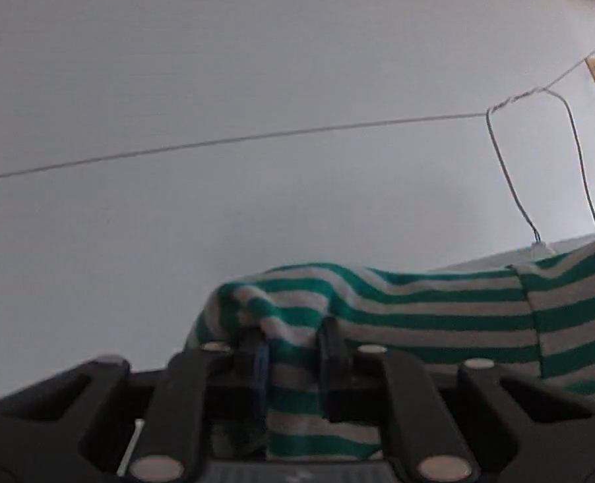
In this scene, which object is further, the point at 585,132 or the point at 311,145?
the point at 585,132

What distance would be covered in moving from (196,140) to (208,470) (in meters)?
0.795

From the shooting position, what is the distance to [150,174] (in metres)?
0.778

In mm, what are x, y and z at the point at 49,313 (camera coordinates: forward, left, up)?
(680, 379, -116)

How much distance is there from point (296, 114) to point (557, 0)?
0.984 m

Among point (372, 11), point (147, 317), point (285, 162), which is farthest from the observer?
point (372, 11)

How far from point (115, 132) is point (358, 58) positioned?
1.650ft

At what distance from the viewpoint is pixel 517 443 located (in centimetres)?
6.6

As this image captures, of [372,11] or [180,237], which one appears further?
[372,11]

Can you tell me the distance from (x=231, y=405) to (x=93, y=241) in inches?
27.59

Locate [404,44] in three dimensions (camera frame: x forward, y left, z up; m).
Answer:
(0.993, -0.233, 0.427)

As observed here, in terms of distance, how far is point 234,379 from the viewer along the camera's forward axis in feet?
0.332

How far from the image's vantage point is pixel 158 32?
854mm

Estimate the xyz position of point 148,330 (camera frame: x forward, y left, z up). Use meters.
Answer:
(0.713, 0.224, -0.137)

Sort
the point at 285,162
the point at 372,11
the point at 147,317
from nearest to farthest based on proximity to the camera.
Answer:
the point at 147,317, the point at 285,162, the point at 372,11

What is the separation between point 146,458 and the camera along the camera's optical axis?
2.55 inches

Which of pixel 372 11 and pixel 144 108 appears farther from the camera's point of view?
pixel 372 11

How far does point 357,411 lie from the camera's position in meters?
0.098

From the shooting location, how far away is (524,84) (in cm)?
105.6

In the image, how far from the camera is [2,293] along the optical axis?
2.193ft

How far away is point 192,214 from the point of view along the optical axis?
2.555ft

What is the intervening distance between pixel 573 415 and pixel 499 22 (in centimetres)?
127.5

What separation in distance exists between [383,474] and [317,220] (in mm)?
770
